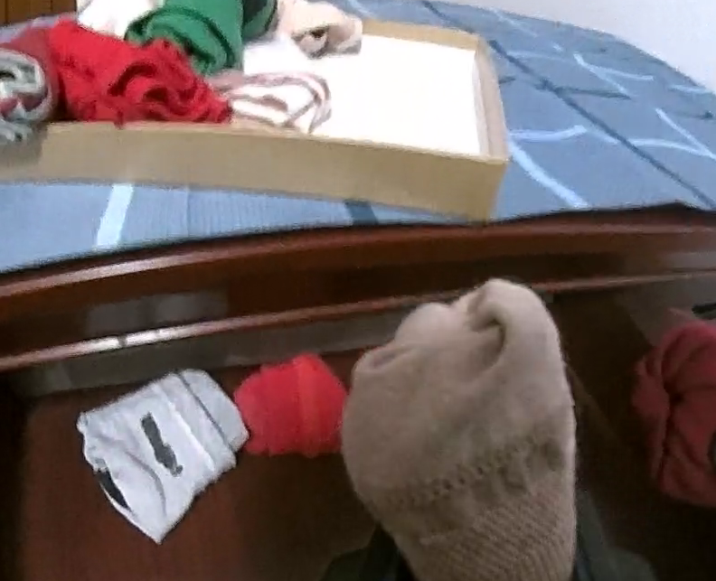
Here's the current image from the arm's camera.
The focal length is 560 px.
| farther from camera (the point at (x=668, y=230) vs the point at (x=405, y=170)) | the point at (x=668, y=230) |
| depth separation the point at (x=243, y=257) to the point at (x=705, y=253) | 7.9 centimetres |
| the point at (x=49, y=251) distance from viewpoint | 19.5 centimetres |
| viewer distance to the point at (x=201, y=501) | 27.8 centimetres |
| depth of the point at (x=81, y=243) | 19.9 centimetres |
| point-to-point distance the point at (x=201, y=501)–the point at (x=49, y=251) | 15.7 centimetres |
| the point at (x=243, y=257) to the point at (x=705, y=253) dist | 26.8 centimetres |
